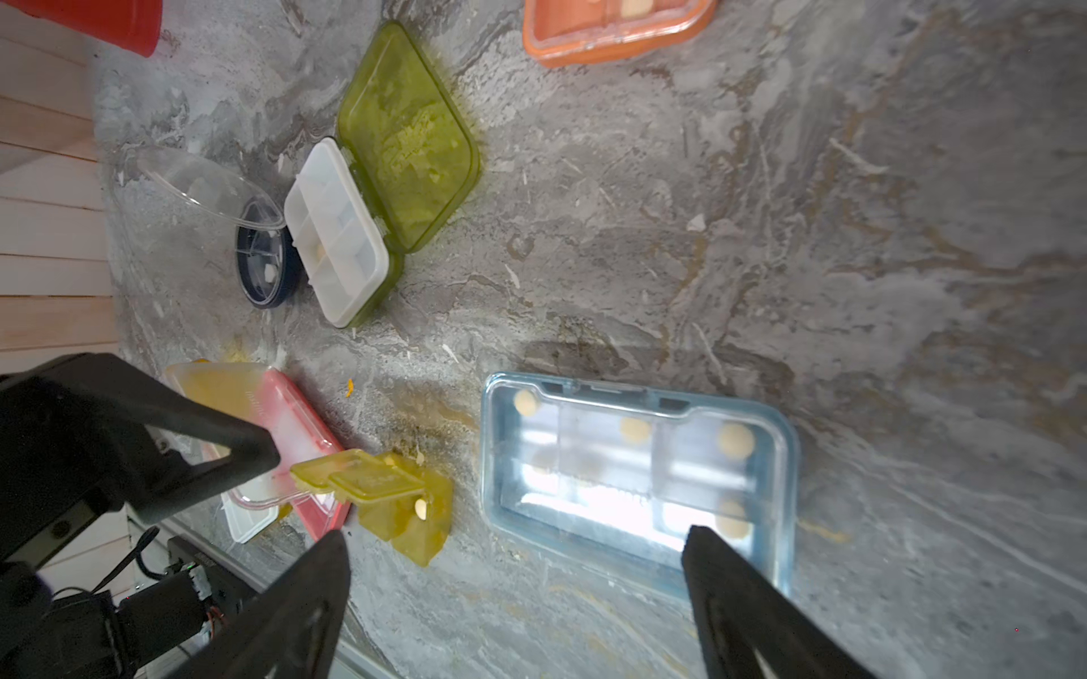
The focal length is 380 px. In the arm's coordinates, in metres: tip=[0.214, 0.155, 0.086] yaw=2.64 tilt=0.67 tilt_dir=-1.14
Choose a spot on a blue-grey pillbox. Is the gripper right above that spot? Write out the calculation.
Blue-grey pillbox: at (639, 470)
Spot straight below the gripper: (616, 457)
Error right in the picture ≈ 0.010 m
Error up in the picture ≈ -0.003 m
Picture right, in the arm's axes = (cos(yaw), sin(yaw)) = (cos(2.64), sin(2.64)) = (-0.877, 0.481)
Picture up, in the arm's axes = (-sin(yaw), cos(yaw)) = (-0.481, -0.877)
Move = error right × picture right + error up × picture up = 0.010 × (-0.877, 0.481) + (-0.003) × (-0.481, -0.877) = (-0.007, 0.007) m
Goal = tip + move = (0.214, 0.155) + (-0.007, 0.007) = (0.207, 0.162) m
Distance to move = √((-0.007)² + 0.007²) = 0.010 m
Lined up (within 0.02 m)? 0.010 < 0.02, so yes
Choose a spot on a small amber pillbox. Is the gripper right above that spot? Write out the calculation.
Small amber pillbox: at (410, 517)
Spot straight below the gripper: (616, 457)
Error right in the picture ≈ -0.108 m
Error up in the picture ≈ -0.051 m
Picture right, in the arm's axes = (cos(yaw), sin(yaw)) = (cos(2.64), sin(2.64)) = (-0.877, 0.481)
Picture up, in the arm's axes = (-sin(yaw), cos(yaw)) = (-0.481, -0.877)
Move = error right × picture right + error up × picture up = -0.108 × (-0.877, 0.481) + (-0.051) × (-0.481, -0.877) = (0.119, -0.007) m
Goal = tip + move = (0.214, 0.155) + (0.119, -0.007) = (0.333, 0.148) m
Distance to move = √(0.119² + (-0.007)²) = 0.119 m
Lined up (within 0.02 m)? 0.119 ≥ 0.02, so no
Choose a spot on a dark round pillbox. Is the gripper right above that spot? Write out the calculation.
Dark round pillbox: at (264, 265)
Spot straight below the gripper: (616, 457)
Error right in the picture ≈ -0.251 m
Error up in the picture ≈ 0.080 m
Picture right, in the arm's axes = (cos(yaw), sin(yaw)) = (cos(2.64), sin(2.64)) = (-0.877, 0.481)
Picture up, in the arm's axes = (-sin(yaw), cos(yaw)) = (-0.481, -0.877)
Move = error right × picture right + error up × picture up = -0.251 × (-0.877, 0.481) + 0.080 × (-0.481, -0.877) = (0.182, -0.191) m
Goal = tip + move = (0.214, 0.155) + (0.182, -0.191) = (0.396, -0.036) m
Distance to move = √(0.182² + (-0.191)²) = 0.264 m
Lined up (within 0.02 m)? 0.264 ≥ 0.02, so no
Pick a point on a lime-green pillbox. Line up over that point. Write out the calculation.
Lime-green pillbox: at (410, 134)
Spot straight below the gripper: (616, 457)
Error right in the picture ≈ -0.120 m
Error up in the picture ≈ 0.143 m
Picture right, in the arm's axes = (cos(yaw), sin(yaw)) = (cos(2.64), sin(2.64)) = (-0.877, 0.481)
Picture up, in the arm's axes = (-sin(yaw), cos(yaw)) = (-0.481, -0.877)
Move = error right × picture right + error up × picture up = -0.120 × (-0.877, 0.481) + 0.143 × (-0.481, -0.877) = (0.036, -0.183) m
Goal = tip + move = (0.214, 0.155) + (0.036, -0.183) = (0.250, -0.028) m
Distance to move = √(0.036² + (-0.183)²) = 0.187 m
Lined up before moving (within 0.02 m)? 0.187 ≥ 0.02, so no
